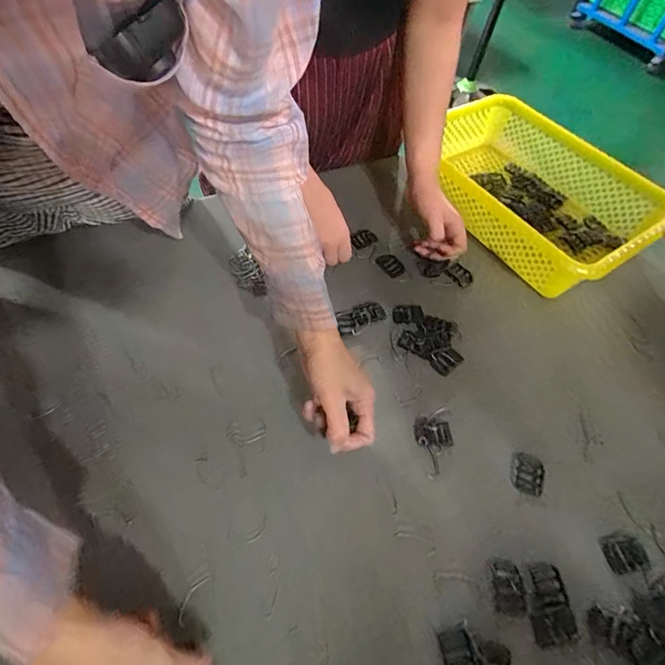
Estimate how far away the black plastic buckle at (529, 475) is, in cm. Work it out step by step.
Endpoints: (527, 453), (527, 496)
True size ≈ 4.4 cm
Apparent size = 496 - 453 = 43 px
Focal length ≈ 430 px
Depth = focal length * true size / apparent size = 430 * 4.4 / 43 = 44.0 cm
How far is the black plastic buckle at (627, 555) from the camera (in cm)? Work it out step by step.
Endpoints: (603, 555), (647, 555)
True size ≈ 4.2 cm
Apparent size = 647 - 603 = 44 px
Depth = focal length * true size / apparent size = 430 * 4.2 / 44 = 41.0 cm
